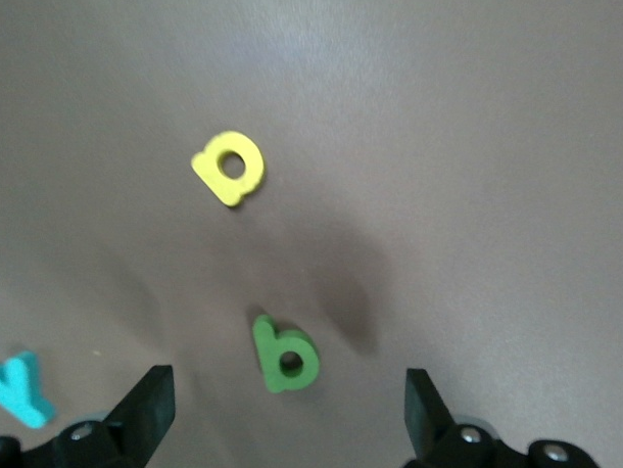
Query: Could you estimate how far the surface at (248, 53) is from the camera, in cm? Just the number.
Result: 16
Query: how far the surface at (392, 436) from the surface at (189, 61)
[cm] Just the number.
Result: 18
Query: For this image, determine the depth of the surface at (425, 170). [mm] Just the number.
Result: 160
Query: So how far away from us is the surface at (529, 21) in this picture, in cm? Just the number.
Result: 15
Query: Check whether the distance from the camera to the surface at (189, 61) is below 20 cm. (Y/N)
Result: Y
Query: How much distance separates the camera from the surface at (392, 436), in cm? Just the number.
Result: 18
